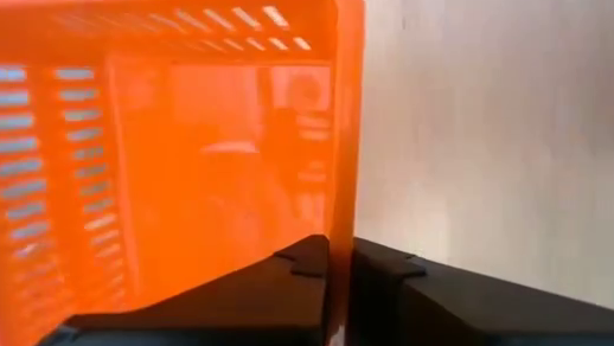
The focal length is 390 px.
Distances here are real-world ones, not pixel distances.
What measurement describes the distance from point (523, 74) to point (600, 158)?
0.051 metres

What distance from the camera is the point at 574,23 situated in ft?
0.555

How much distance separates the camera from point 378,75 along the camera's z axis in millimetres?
196

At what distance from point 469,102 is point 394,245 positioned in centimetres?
8.3

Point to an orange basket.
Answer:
(151, 162)

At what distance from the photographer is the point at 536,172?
184 mm

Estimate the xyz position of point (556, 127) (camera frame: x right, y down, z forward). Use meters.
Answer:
(0.114, -0.021, 0.178)

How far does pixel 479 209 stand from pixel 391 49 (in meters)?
0.091

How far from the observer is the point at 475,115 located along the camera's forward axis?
7.34 inches

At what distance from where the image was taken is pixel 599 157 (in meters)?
0.175

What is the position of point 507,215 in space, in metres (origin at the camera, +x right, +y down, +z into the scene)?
(0.099, 0.021, 0.191)

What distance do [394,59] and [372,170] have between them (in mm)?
56

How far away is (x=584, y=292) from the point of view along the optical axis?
18.7 centimetres

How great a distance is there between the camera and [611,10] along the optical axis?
6.50 inches

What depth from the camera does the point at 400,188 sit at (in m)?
0.203
